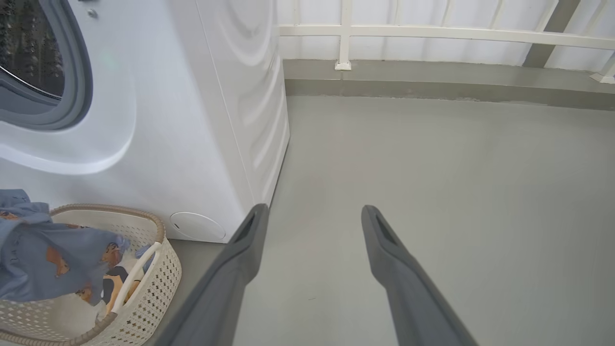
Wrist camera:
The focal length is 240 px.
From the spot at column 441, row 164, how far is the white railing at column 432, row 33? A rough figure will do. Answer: roughly 53 cm
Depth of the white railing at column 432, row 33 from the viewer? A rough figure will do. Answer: 86 cm.
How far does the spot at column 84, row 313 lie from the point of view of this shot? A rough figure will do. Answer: I'd say 39 cm.
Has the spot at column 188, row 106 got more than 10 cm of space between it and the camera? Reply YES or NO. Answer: YES
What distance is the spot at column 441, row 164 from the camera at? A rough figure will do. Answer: Approximately 65 cm.
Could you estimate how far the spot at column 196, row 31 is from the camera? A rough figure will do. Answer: I'd say 23 cm.
